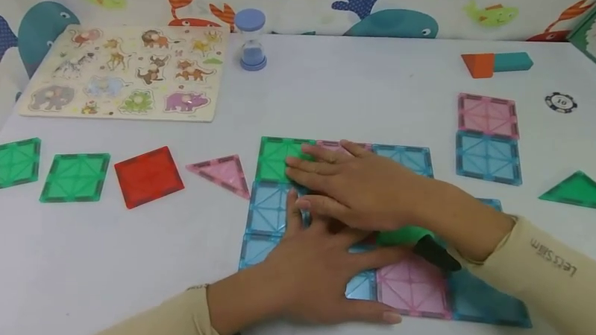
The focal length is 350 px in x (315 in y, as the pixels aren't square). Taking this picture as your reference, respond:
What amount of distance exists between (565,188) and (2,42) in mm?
802

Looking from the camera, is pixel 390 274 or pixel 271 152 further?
pixel 271 152

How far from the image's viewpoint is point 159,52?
0.551 meters

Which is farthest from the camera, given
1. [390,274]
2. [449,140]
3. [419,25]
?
[419,25]

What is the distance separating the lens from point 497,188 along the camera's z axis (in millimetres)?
462

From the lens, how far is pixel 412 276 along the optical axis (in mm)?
406

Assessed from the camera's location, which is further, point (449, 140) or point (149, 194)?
point (449, 140)

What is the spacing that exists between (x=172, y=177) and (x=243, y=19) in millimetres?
257

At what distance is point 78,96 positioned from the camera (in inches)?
19.76

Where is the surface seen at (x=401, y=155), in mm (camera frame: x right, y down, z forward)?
(136, -18, 478)

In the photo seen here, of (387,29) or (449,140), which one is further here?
(387,29)

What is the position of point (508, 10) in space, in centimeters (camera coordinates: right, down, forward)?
(31.5, -26.3, 54.1)

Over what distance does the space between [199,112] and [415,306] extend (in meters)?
0.381

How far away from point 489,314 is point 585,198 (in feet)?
0.687

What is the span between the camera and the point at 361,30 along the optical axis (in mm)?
583

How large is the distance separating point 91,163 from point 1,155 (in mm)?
133

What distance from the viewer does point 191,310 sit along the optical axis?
0.302m

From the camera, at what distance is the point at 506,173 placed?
1.554 feet

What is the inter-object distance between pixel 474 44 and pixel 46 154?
68.5 centimetres

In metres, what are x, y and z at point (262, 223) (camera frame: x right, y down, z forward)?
(-0.044, 0.075, 0.427)

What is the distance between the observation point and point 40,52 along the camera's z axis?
1.756 feet

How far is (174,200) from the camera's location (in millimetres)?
431

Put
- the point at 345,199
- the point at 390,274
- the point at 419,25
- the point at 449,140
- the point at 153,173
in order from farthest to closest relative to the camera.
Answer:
the point at 419,25, the point at 449,140, the point at 153,173, the point at 390,274, the point at 345,199
